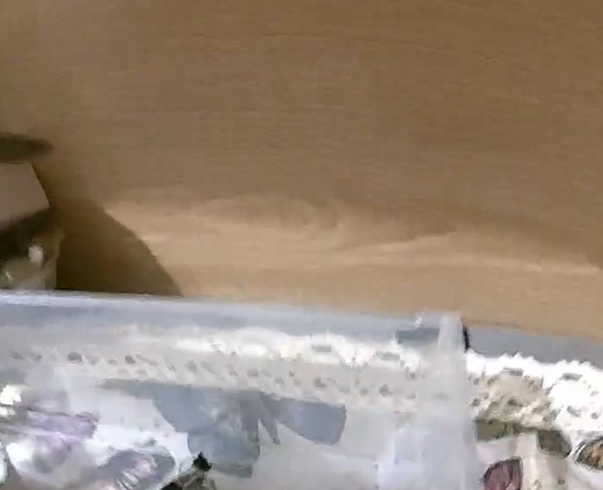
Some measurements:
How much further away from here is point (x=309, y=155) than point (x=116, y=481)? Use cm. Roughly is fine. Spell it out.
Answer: Nine centimetres.
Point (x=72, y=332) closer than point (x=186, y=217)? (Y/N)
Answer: Y.
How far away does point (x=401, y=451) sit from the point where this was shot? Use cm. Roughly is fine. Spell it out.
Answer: Twenty-two centimetres.
